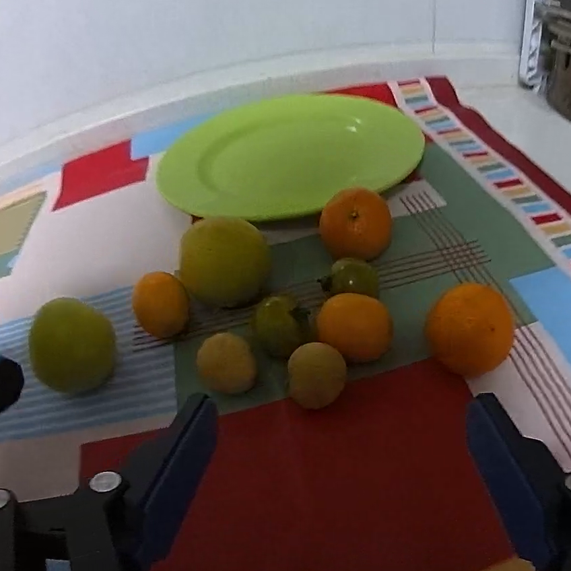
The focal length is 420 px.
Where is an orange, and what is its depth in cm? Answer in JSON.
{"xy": [468, 324], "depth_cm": 16.7}
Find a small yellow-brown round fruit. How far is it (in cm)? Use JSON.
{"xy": [225, 363], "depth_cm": 17.3}
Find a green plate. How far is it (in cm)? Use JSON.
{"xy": [266, 159], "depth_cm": 33.7}
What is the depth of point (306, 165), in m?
0.325
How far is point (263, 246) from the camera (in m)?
0.212
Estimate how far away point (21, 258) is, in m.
0.278
